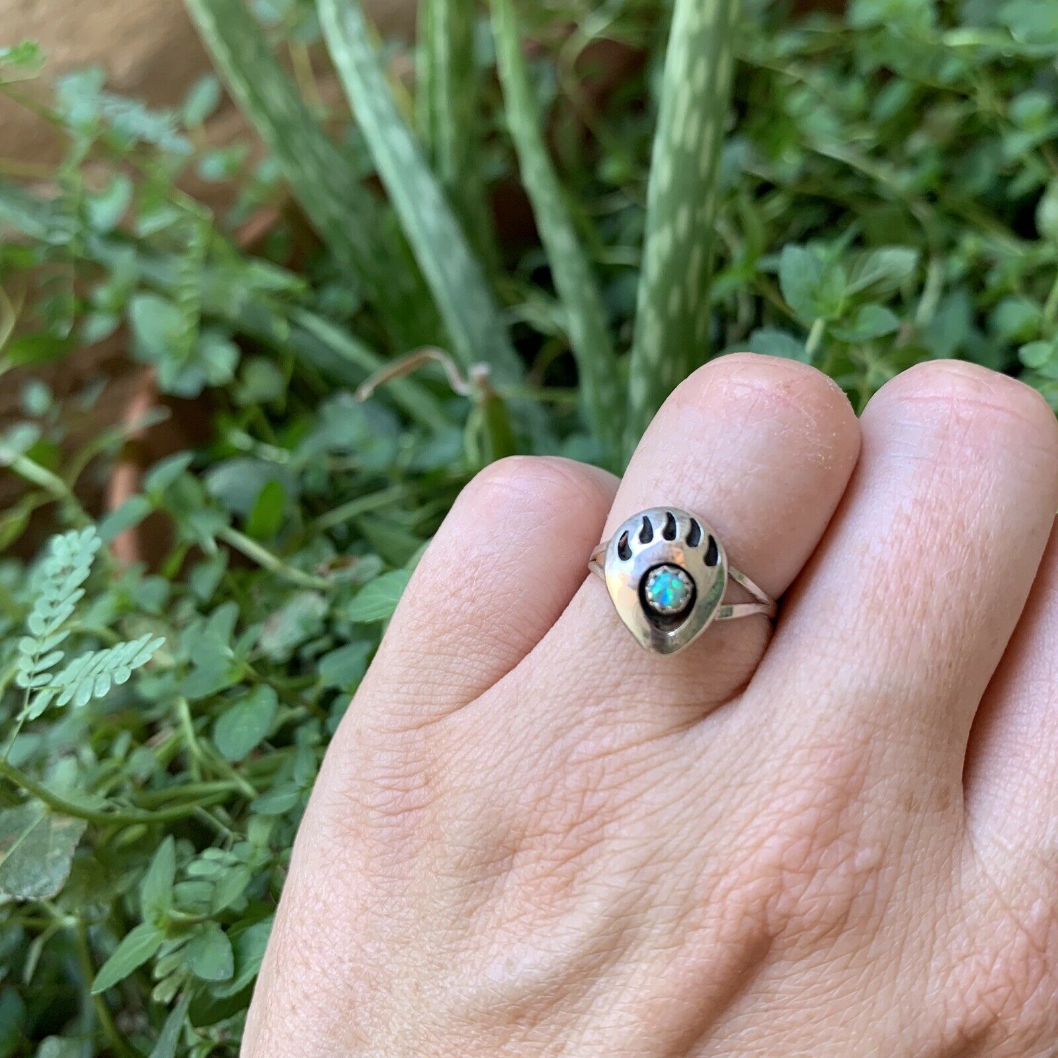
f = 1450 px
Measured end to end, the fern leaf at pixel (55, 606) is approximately 2.3 cm.
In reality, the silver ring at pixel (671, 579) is 1.6 cm wide.
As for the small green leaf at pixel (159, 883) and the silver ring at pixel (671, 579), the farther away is the small green leaf.
